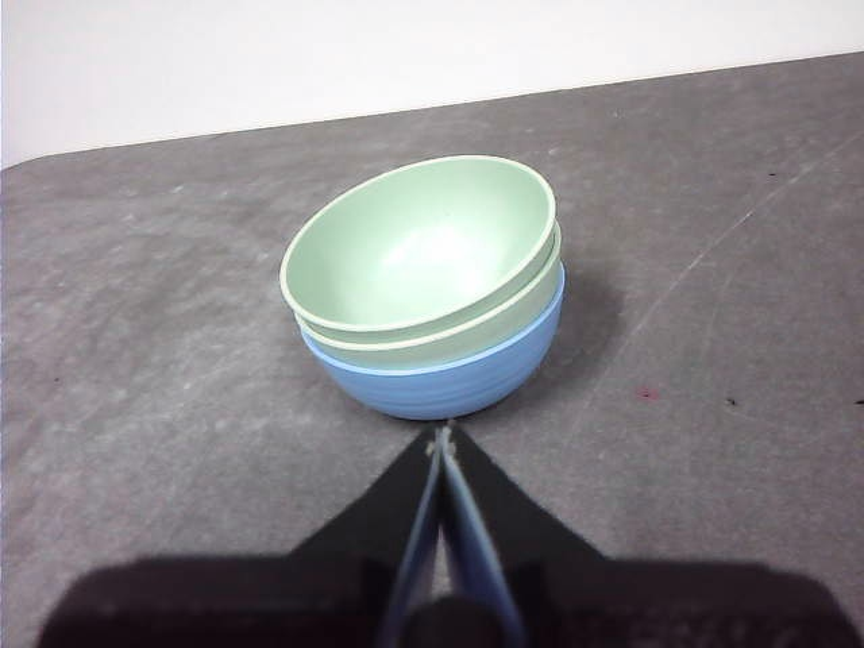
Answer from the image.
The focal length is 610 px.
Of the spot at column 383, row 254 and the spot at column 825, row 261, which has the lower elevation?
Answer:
It's the spot at column 825, row 261.
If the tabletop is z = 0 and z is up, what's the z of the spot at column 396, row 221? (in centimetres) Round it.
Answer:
It's 6 centimetres up.
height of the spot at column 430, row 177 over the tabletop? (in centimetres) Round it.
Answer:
Its height is 9 centimetres.
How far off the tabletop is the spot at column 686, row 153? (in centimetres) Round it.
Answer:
Its height is 0 centimetres.
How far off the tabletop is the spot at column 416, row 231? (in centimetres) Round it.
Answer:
Its height is 5 centimetres.
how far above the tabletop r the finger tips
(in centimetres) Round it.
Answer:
The drop is 12 centimetres.
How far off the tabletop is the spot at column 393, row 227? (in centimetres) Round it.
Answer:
It's 6 centimetres up.
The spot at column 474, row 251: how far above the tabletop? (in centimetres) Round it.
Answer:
It's 4 centimetres up.
